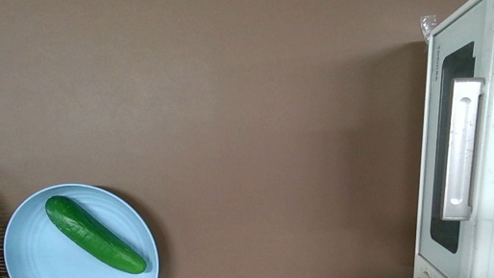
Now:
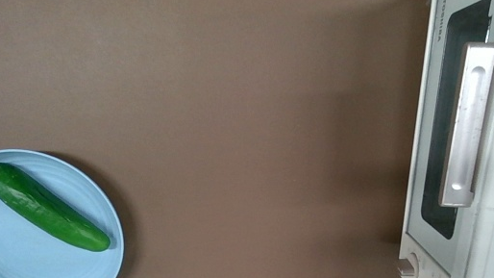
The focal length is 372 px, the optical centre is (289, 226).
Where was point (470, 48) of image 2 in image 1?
[456, 82]
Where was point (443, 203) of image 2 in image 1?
[444, 217]
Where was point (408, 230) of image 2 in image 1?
[420, 251]
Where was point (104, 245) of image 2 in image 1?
[141, 268]
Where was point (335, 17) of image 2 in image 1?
[345, 65]
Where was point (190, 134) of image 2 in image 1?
[220, 168]
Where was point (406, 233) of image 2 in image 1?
[418, 254]
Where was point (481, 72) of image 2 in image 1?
[468, 102]
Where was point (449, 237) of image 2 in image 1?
[454, 251]
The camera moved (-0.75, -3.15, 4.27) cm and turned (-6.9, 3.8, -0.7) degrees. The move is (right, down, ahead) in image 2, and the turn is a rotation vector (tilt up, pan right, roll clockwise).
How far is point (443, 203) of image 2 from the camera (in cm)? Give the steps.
Match in image 1: (444, 217)
Lens distortion: small
Without the rotation = (444, 217) rotated by (6.9, -3.8, 0.7) degrees = (417, 174)
Parallax in y = 174 − 203 = -29 px
Pixels from centre = 174 − 226 = -52 px
Depth = (focal length × move down − pixels from centre × move ahead) / parallax = (372 × (-3.15) − (-52) × 4.27) / (-29) = (-1171.8 − (-222.04)) / (-29) = -949.76 / (-29) = 32.8 cm
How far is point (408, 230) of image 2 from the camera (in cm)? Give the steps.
Match in image 1: (420, 251)
Lens distortion: small
Without the rotation = (420, 251) rotated by (6.9, -3.8, 0.7) degrees = (393, 207)
Parallax in y = 207 − 230 = -23 px
Pixels from centre = 207 − 226 = -19 px
Depth = (focal length × move down − pixels from centre × move ahead) / parallax = (372 × (-3.15) − (-19) × 4.27) / (-23) = (-1171.8 − (-81.13)) / (-23) = -1090.67 / (-23) = 47.4 cm
